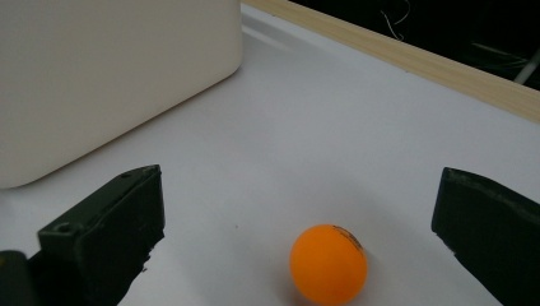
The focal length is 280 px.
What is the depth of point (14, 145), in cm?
18.0
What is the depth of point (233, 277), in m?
0.163
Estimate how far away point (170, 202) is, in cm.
19.7
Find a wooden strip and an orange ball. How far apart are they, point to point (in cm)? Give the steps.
Wooden strip: at (408, 60), depth ≈ 33.8 cm
Orange ball: at (329, 263), depth ≈ 13.2 cm
Difference in the image plane ≈ 21.8 cm
Depth difference = 33.8 - 13.2 = 20.6 cm
Distance = √(difference in the image plane² + depth difference²) = √(21.8² + 20.6²) = 30.0 cm
